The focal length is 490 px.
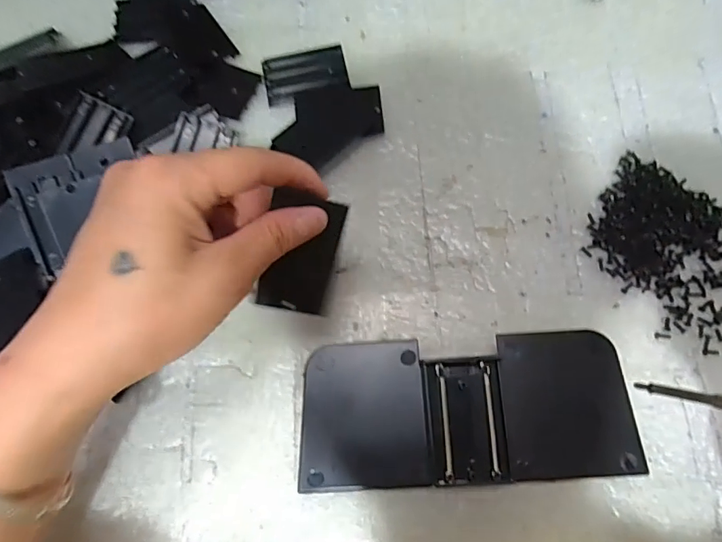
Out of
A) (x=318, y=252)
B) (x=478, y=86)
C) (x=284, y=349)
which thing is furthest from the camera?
(x=478, y=86)

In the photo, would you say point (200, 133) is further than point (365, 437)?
Yes

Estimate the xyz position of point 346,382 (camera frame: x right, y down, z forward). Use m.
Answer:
(-0.007, 0.057, 0.251)

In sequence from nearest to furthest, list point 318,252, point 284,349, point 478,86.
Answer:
point 318,252, point 284,349, point 478,86

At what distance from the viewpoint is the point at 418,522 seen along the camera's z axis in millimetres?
249

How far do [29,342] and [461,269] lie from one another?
0.210 metres

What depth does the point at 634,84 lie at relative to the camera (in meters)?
0.311

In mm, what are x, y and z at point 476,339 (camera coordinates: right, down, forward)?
(64, 38, 273)

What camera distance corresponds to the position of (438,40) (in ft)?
1.080

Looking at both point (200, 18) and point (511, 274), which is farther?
point (200, 18)

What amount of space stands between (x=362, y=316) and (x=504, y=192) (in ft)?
0.376

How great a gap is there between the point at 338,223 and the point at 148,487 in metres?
0.171

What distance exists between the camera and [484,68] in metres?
0.321

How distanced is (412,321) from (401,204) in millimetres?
71

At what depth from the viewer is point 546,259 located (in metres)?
0.285

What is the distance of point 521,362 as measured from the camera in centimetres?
25.2

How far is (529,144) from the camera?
30.6 cm

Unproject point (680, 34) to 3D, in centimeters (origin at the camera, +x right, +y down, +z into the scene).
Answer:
(20.9, -15.5, 32.0)

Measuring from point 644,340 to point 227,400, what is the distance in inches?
9.14

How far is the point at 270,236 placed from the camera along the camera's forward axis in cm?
20.4

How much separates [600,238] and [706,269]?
0.059 meters

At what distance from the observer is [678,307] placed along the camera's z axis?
0.891 ft

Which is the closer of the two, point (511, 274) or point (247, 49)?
point (511, 274)
